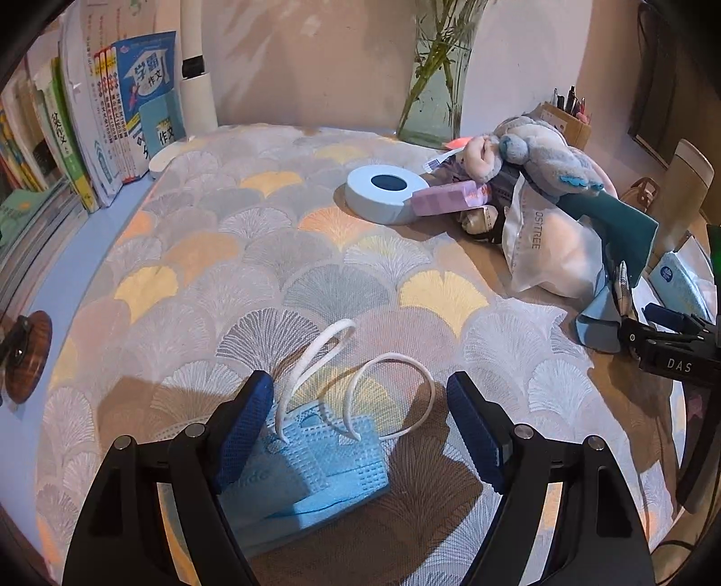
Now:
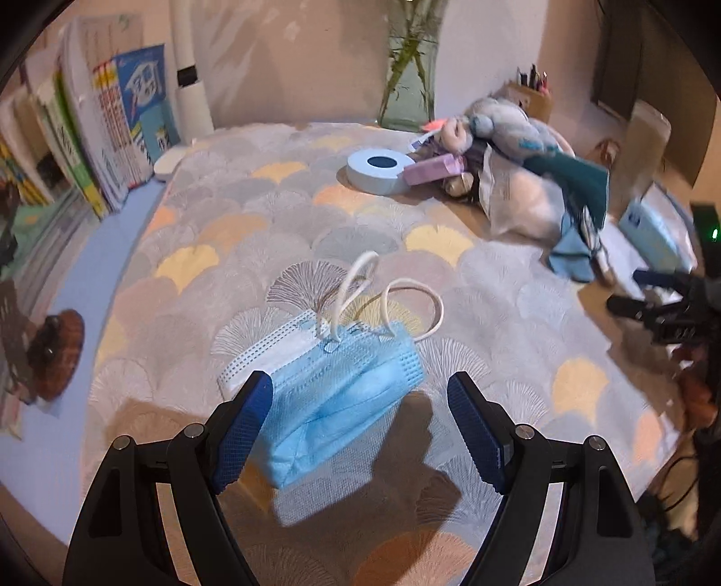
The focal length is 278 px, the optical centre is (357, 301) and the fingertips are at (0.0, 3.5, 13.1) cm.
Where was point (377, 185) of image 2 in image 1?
[378, 212]
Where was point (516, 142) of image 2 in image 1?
[555, 174]
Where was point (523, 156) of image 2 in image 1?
[560, 193]
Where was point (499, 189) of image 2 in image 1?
[527, 234]
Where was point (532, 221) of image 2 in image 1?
[563, 278]
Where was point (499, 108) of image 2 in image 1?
[537, 130]
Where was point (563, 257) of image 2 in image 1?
[592, 323]
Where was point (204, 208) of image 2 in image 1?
[181, 219]
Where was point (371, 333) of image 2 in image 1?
[330, 427]
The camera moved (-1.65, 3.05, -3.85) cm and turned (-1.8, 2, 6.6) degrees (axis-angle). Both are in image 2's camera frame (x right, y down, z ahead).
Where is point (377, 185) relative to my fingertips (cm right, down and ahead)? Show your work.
Same point in image 1: (378, 212)
Lens distortion: small
Without the rotation = (378, 212) rotated by (1.8, -2, -6.6) degrees = (357, 201)
Shift in x = 357 - 377 = -20 px
Pixels from centre = 357 - 357 = 0 px
Depth = (focal length * move right - pixels from centre * move ahead) / shift = (278 * (-1.65) - 0 * (-3.85)) / (-20) = (-458.7 - 0) / (-20) = -458.7 / (-20) = 22.9 cm
Right of the camera ~ 1.7 cm
Down from the camera ~ -10.1 cm
Offset = (right, down, depth) - fingertips = (1.7, -10.1, 22.9) - (0.0, 3.5, 13.1) = (1.7, -13.6, 9.8) cm
If I closed now, would that point be between the fingertips? no
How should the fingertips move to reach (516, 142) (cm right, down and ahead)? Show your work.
Same point in image 1: (555, 174)
Lens distortion: significant, but it mostly cancels in the depth
Without the rotation = (555, 174) rotated by (1.8, -2, -6.6) degrees = (528, 145)
Shift in x = 528 - 516 = 12 px
Pixels from centre = 528 - 357 = 171 px
Depth = (focal length * move right - pixels from centre * move ahead) / shift = (278 * (-1.65) - 171 * (-3.85)) / 12 = (-458.7 - (-658.35)) / 12 = 199.65 / 12 = 16.6 cm
Right of the camera ~ 12.5 cm
Down from the camera ~ -12.5 cm
Offset = (right, down, depth) - fingertips = (12.5, -12.5, 16.6) - (0.0, 3.5, 13.1) = (12.5, -16.0, 3.5) cm
If I closed now, would that point be between the fingertips? no
